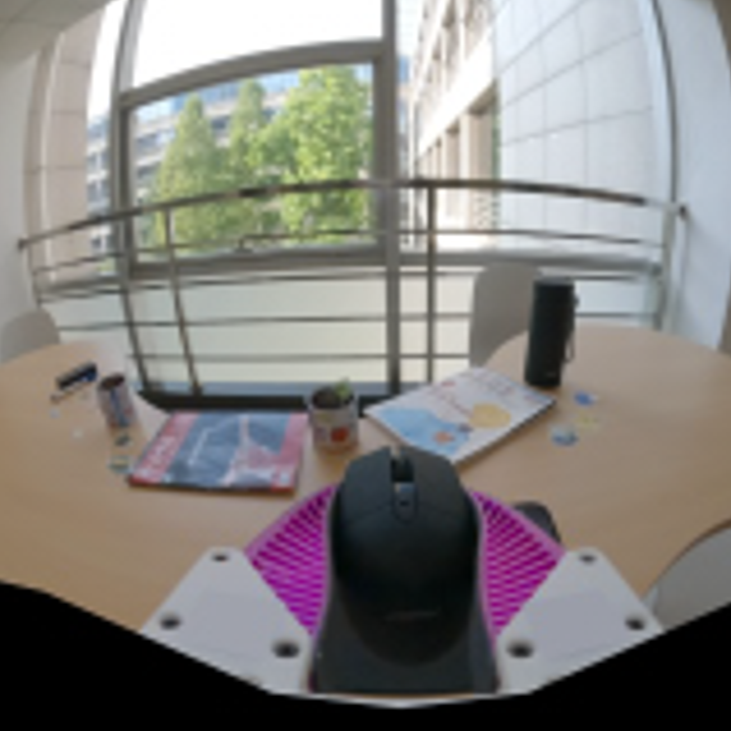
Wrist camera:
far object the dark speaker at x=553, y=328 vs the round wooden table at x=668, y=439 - The dark speaker
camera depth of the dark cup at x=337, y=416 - 56 centimeters
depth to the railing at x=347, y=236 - 185 centimeters
